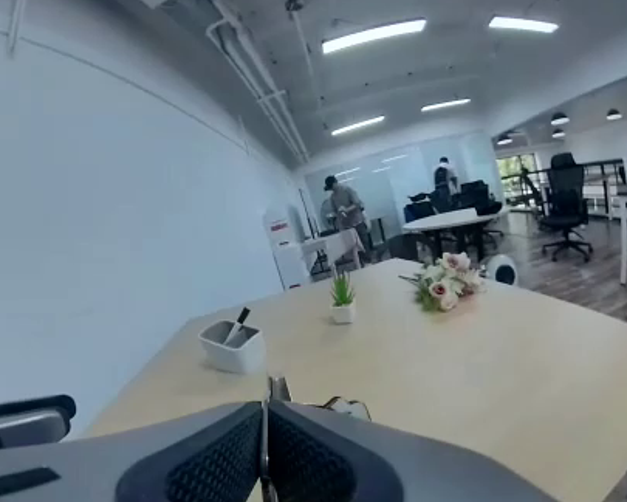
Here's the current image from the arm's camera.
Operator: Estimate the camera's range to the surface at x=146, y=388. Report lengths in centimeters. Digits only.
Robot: 41.8
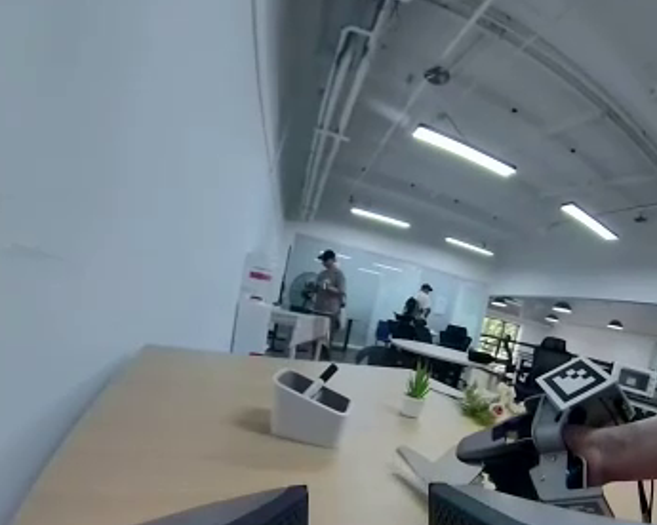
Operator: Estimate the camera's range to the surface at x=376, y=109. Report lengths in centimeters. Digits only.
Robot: 382.5
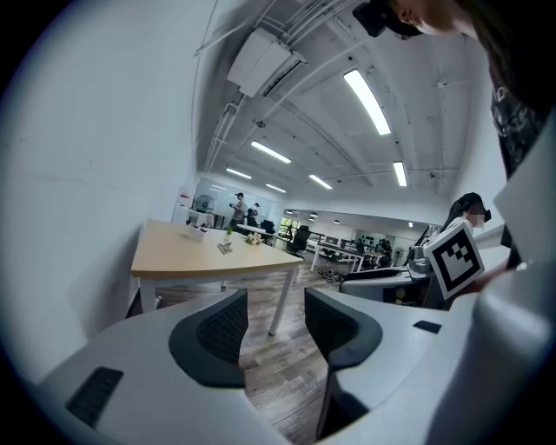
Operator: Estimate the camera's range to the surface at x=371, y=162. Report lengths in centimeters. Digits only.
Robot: 334.8
